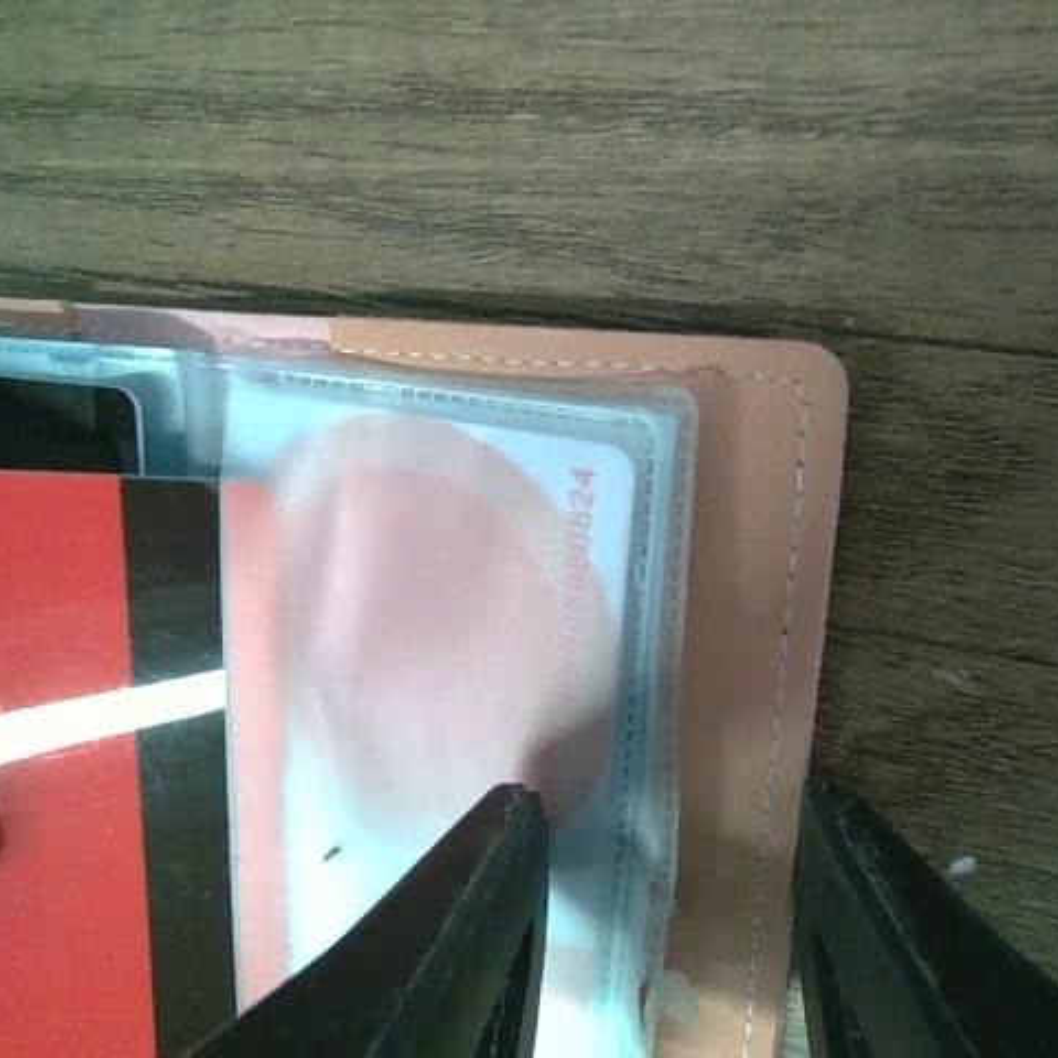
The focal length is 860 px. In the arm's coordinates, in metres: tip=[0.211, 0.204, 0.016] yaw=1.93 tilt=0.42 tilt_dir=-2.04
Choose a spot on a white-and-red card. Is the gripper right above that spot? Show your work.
White-and-red card: pixel (446, 640)
Where the gripper would land: (673, 839)
Error right in the picture ~ -0.026 m
Error up in the picture ~ 0.022 m
Picture right, in the arm's axes = (cos(yaw), sin(yaw)) = (cos(1.93), sin(1.93)) = (-0.352, 0.936)
Picture up, in the arm's axes = (-sin(yaw), cos(yaw)) = (-0.936, -0.352)
Move = error right * picture right + error up * picture up = -0.026 * (-0.352, 0.936) + 0.022 * (-0.936, -0.352) = (-0.011, -0.032) m
New position = tip + move = (0.211, 0.204) + (-0.011, -0.032) = (0.200, 0.172) m
Length of the move = sqrt((-0.011)**2 + (-0.032)**2) = 0.034 m
Lined up (within 0.02 m)? 0.034 >= 0.02, so no
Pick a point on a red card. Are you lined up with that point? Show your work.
Red card: pixel (58, 772)
Where the gripper would land: (673, 839)
Error right in the picture ~ -0.071 m
Error up in the picture ~ 0.004 m
Picture right, in the arm's axes = (cos(yaw), sin(yaw)) = (cos(1.93), sin(1.93)) = (-0.352, 0.936)
Picture up, in the arm's axes = (-sin(yaw), cos(yaw)) = (-0.936, -0.352)
Move = error right * picture right + error up * picture up = -0.071 * (-0.352, 0.936) + 0.004 * (-0.936, -0.352) = (0.021, -0.068) m
New position = tip + move = (0.211, 0.204) + (0.021, -0.068) = (0.232, 0.136) m
Length of the move = sqrt(0.021**2 + (-0.068)**2) = 0.071 m
Lined up (within 0.02 m)? 0.071 >= 0.02, so no
